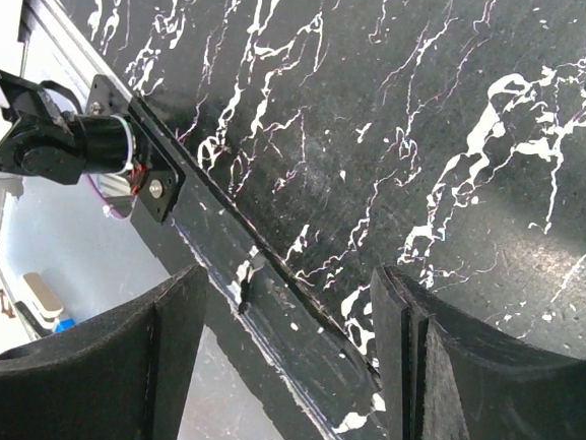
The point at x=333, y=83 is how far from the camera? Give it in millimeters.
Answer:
320 mm.
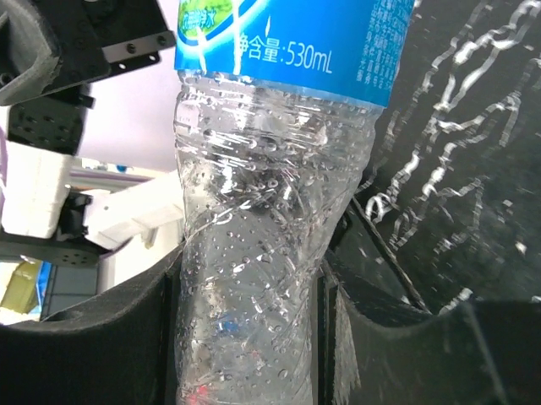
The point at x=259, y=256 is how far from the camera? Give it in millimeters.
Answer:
102 mm.
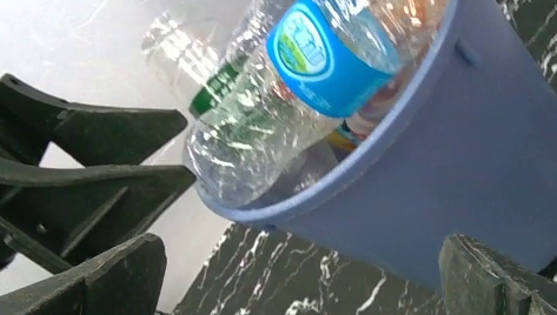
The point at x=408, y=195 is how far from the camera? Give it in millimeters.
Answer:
290 mm.
